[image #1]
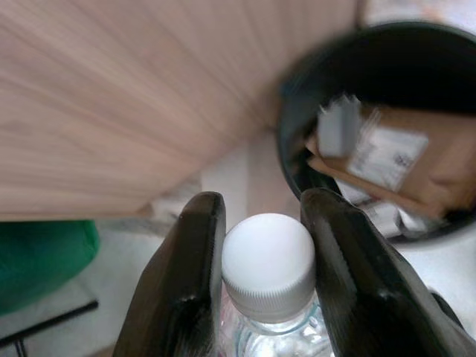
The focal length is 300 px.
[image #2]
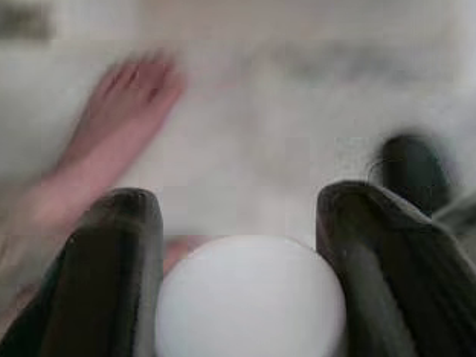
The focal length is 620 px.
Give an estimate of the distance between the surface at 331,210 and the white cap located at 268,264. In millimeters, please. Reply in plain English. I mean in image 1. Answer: approx 22 mm
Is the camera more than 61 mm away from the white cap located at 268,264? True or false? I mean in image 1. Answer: True.
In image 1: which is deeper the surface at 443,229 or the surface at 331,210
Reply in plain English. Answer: Farther: the surface at 443,229
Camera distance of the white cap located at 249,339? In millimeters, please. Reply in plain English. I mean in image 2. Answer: Roughly 81 mm.
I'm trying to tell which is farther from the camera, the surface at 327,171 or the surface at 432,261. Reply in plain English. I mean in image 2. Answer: My answer is the surface at 327,171.
